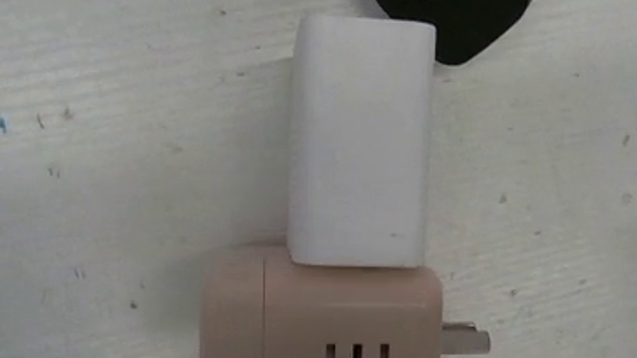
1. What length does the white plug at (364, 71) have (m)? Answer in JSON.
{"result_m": 0.055}
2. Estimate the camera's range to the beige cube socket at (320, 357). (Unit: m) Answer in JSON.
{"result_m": 0.158}
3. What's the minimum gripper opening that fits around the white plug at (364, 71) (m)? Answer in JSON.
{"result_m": 0.031}
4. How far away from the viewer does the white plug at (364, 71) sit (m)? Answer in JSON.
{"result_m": 0.154}
